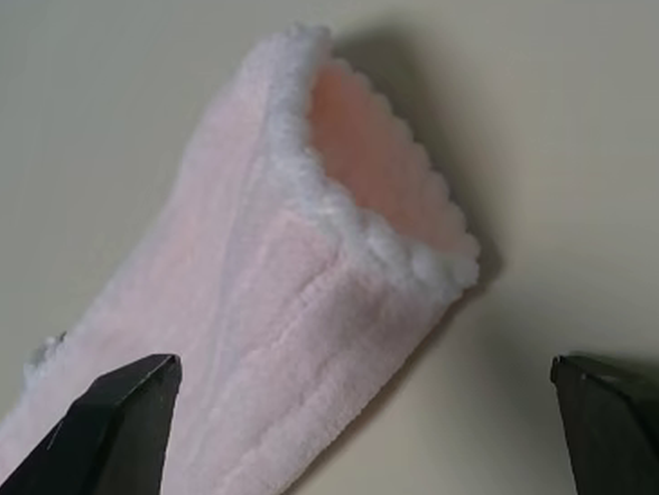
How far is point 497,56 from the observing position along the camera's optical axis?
6.91 inches

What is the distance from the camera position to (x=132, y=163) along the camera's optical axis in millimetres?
346

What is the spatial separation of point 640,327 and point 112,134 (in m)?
0.31

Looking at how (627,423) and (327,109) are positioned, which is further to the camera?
(327,109)

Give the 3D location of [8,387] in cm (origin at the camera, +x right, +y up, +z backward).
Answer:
(-21.3, -9.2, -45.3)

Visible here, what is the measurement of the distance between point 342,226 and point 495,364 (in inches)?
1.80

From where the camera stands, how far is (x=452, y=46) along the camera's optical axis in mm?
188

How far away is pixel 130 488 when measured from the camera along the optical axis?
98 millimetres

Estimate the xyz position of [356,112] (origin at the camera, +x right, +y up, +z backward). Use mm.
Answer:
(6, 31, -170)

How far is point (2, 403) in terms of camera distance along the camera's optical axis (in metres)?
0.46

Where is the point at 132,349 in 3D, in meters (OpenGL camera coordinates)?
(-0.070, -0.036, -0.247)

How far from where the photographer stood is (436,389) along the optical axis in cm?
16.7

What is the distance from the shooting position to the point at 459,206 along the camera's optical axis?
0.17 m

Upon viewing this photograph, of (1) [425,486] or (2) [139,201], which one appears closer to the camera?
(1) [425,486]

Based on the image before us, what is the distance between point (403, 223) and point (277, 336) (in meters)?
0.04

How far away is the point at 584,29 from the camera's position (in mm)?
158

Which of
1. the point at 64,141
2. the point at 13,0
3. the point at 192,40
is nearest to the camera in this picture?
the point at 192,40

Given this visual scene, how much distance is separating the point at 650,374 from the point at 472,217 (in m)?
0.06

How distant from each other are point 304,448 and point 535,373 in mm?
60

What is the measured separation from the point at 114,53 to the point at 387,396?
29.6 centimetres

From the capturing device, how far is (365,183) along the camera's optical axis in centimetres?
16.5

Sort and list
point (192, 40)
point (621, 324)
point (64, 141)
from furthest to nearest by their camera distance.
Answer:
1. point (64, 141)
2. point (192, 40)
3. point (621, 324)
